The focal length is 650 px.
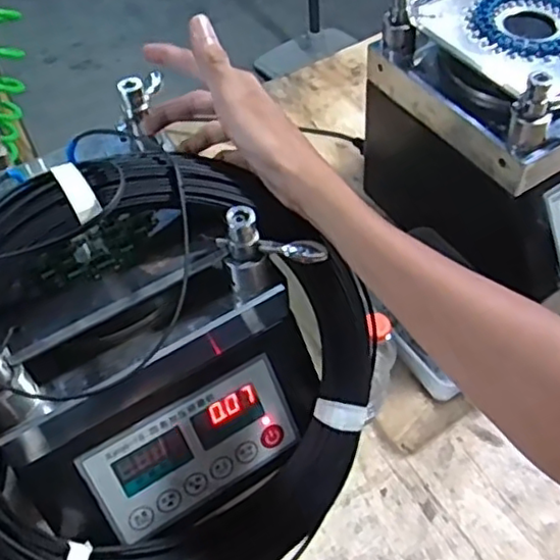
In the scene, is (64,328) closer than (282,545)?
Yes

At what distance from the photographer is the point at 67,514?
1.599 feet

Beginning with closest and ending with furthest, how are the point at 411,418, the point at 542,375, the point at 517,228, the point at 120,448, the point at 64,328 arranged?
the point at 542,375
the point at 64,328
the point at 120,448
the point at 517,228
the point at 411,418

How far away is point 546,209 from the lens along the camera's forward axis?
1.919 ft

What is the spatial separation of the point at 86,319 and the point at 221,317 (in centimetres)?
9.0

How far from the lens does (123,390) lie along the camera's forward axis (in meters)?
0.538

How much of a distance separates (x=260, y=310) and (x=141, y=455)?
0.501 ft

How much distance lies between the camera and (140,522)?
0.492 m

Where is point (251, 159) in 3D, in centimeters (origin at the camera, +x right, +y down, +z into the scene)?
(-1.8, -8.2, 44.2)

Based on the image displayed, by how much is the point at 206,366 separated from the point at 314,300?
0.383 feet

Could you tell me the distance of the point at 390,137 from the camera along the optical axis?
706 millimetres

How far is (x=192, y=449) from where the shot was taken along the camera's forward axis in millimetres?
497

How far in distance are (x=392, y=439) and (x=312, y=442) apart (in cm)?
17.3

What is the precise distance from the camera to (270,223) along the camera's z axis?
46.9 cm

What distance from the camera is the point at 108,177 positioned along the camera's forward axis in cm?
41.4

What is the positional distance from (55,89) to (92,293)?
2127mm

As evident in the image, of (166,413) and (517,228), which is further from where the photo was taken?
(517,228)

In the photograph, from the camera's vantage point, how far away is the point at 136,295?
1.421 feet

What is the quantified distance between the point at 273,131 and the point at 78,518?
1.017ft

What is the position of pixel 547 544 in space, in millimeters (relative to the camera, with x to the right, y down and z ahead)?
(239, 235, 571)

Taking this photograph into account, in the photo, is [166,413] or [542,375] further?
[166,413]

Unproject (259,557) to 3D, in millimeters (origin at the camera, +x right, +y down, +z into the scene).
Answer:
(-13, 197, 474)

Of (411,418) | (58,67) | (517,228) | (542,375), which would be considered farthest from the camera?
(58,67)
